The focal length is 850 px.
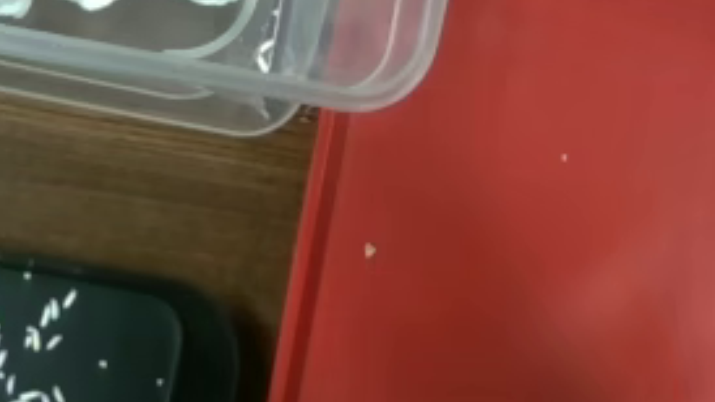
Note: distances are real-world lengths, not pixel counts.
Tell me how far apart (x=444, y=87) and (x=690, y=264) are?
135 millimetres

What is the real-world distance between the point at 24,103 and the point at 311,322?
0.119 meters

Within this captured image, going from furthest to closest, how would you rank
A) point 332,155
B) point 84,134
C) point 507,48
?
point 507,48
point 332,155
point 84,134

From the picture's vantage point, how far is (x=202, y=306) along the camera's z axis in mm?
282

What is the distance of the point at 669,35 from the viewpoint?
349 mm

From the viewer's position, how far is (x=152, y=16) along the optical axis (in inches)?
10.51

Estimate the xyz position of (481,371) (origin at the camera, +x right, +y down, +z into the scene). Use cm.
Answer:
(4.7, 6.5, 32.2)

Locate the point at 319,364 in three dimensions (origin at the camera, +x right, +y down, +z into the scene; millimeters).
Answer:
(-14, 58, 298)

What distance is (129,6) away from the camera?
0.863ft

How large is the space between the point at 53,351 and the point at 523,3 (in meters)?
0.208

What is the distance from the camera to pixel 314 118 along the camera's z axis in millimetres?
296

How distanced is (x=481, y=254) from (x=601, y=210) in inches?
2.22

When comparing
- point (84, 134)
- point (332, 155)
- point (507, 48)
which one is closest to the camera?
point (84, 134)

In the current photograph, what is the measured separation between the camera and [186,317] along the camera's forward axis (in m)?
0.280

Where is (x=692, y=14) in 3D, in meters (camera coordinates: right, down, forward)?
(0.138, -0.077, 0.353)

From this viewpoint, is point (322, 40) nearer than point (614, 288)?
Yes

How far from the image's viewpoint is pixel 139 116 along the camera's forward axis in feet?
0.896

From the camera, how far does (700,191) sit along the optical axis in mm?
357

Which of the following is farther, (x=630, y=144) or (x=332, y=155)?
(x=630, y=144)

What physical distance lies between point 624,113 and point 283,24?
146mm

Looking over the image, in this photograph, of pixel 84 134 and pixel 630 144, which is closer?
pixel 84 134

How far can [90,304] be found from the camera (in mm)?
268
